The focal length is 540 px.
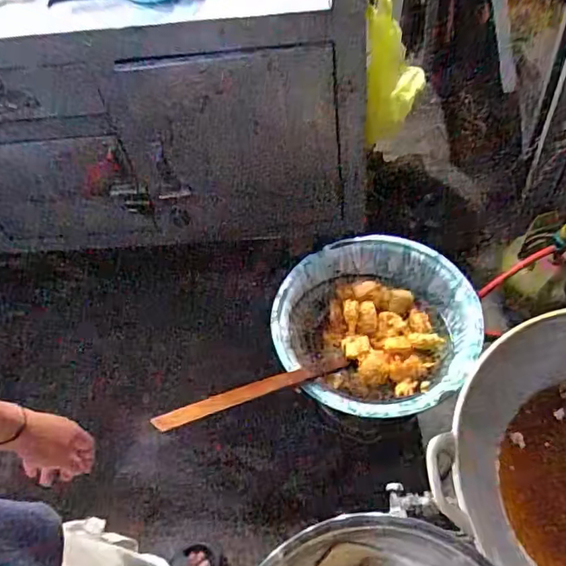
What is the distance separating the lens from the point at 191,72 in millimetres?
1058

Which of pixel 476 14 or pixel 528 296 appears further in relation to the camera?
pixel 476 14

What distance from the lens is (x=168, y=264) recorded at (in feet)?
4.895

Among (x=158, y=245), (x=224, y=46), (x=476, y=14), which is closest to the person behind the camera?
(x=224, y=46)

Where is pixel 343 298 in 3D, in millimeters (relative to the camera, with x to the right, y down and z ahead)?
(134, 33, 1184)

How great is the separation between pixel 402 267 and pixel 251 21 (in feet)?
1.900

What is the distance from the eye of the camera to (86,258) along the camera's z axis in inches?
59.08

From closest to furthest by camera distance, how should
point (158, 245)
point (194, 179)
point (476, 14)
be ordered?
point (194, 179) → point (158, 245) → point (476, 14)

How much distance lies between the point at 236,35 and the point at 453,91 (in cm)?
137.2

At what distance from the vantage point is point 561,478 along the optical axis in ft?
2.659

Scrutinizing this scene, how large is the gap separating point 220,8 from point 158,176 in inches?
15.71

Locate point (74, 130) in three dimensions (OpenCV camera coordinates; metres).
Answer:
(-0.456, -0.334, 1.190)

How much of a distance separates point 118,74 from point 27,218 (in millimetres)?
532

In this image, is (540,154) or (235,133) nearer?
(235,133)

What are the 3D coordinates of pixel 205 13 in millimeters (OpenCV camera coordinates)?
(-148, -517, 1030)

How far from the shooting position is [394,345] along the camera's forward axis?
1.109 m

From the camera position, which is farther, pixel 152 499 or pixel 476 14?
pixel 476 14

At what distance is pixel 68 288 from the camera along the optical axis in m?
1.540

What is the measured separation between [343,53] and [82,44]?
50.4 centimetres

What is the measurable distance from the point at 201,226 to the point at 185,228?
4.3 centimetres

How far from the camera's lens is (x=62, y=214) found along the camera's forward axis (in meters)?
1.387

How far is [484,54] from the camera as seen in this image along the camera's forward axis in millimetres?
1928

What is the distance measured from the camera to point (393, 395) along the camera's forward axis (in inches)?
40.98
